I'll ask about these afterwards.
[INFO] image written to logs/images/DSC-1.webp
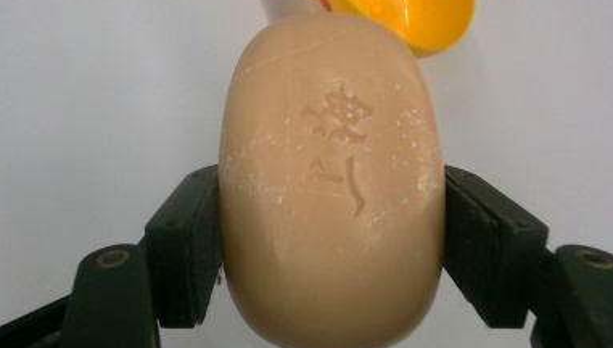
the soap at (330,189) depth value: 7.5 centimetres
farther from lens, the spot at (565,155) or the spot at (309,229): The spot at (565,155)
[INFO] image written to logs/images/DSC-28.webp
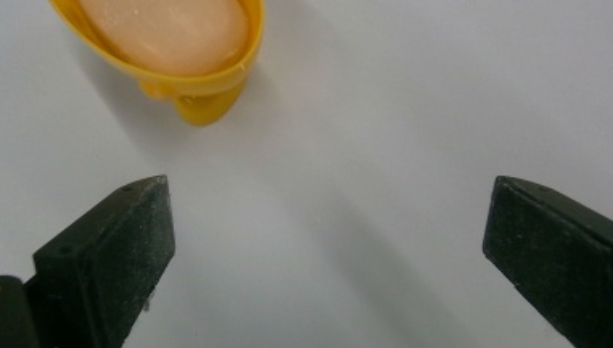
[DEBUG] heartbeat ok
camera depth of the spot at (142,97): 18.8 centimetres
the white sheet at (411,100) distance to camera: 17.9 centimetres
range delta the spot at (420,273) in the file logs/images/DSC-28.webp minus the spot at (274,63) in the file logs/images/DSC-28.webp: -3.9 centimetres
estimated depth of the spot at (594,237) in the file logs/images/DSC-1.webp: 20.0 centimetres
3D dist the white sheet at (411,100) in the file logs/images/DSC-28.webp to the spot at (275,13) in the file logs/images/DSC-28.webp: 9.3 centimetres
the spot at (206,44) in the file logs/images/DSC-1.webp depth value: 19.9 centimetres
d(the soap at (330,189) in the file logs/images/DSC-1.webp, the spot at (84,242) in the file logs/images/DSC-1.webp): 14.4 centimetres
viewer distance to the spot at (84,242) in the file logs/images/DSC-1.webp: 16.3 centimetres
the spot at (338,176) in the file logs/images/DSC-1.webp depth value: 7.6 centimetres
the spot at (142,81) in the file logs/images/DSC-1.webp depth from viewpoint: 18.8 centimetres
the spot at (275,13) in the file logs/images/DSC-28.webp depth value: 20.2 centimetres
